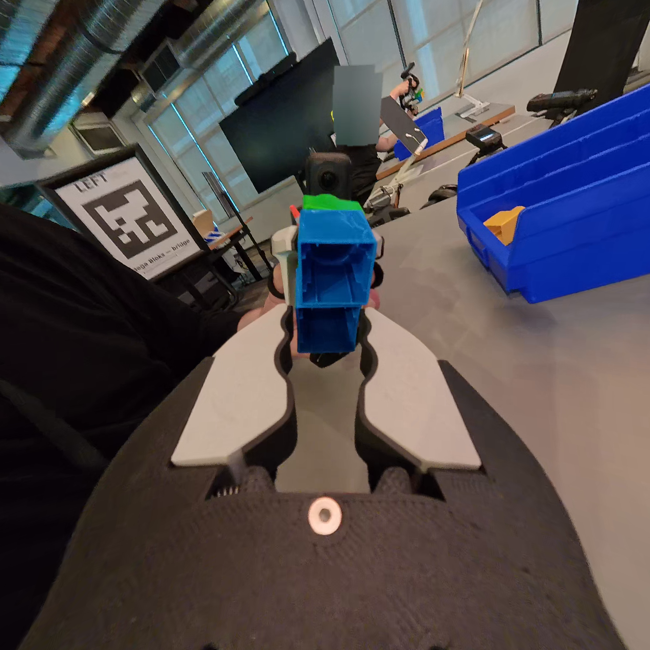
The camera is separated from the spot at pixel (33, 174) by 145.1 inches.
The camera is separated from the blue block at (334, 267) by 5.4 inches.
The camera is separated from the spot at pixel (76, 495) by 8.6 inches.
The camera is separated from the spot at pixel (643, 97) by 12.0 inches.
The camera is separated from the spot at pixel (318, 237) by 4.3 inches.
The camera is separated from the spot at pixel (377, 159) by 85.3 inches.
